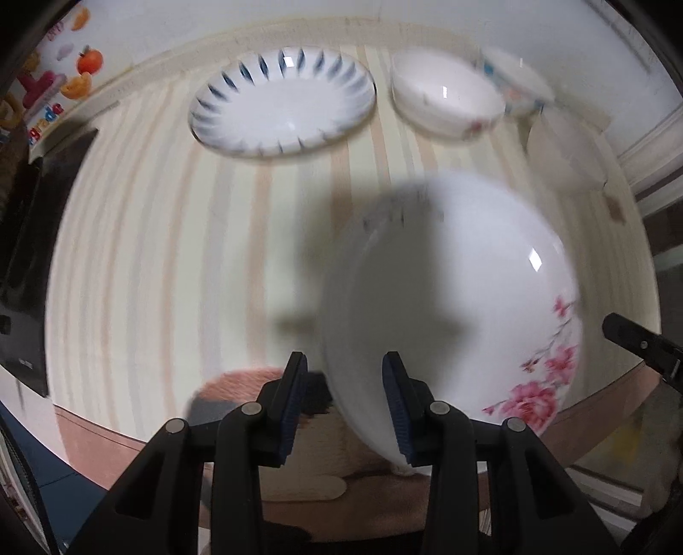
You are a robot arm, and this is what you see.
Guess how far the woven mat at [243, 383] is from the lens. Answer: Looks like 17.4 centimetres.
In three-dimensional space, how far apart are the woven mat at [243, 383] and the blue-patterned plate at [282, 100]? Answer: 29.0 centimetres
Between the blue-patterned plate at [282, 100] and point [462, 455], which is nearer the lens? Answer: It looks like point [462, 455] is nearer.
Quick one: depth of point [291, 331]? Answer: 18.6 centimetres.
